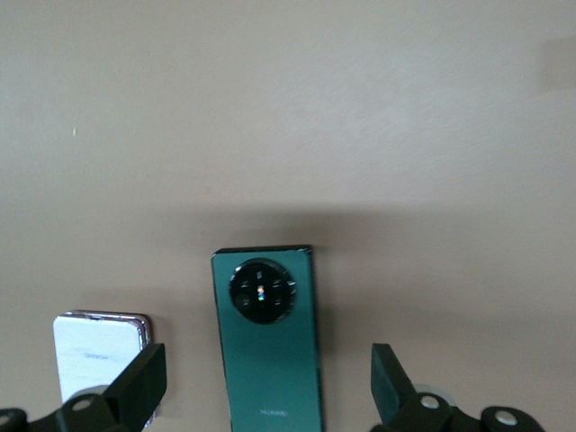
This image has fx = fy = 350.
Query: Would the pale lilac-white phone located at (99, 350) get closer to the centre if the camera's view shifted right?
A: yes B: no
Result: B
Query: Suppose the image is cut down the middle and the two halves trade places. Would the pale lilac-white phone located at (99, 350) then sit in the left-hand half?
A: yes B: no
Result: B
